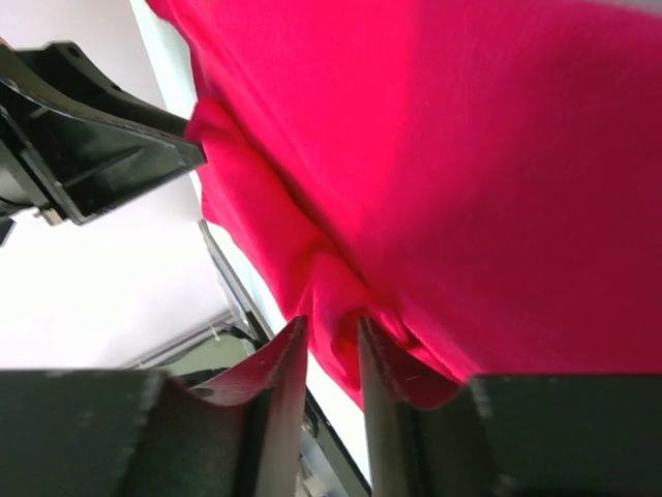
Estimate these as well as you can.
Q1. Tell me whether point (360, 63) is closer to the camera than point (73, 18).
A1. yes

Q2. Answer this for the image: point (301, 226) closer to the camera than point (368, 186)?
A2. no

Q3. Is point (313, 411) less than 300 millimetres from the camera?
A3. no

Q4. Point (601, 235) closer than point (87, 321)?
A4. yes

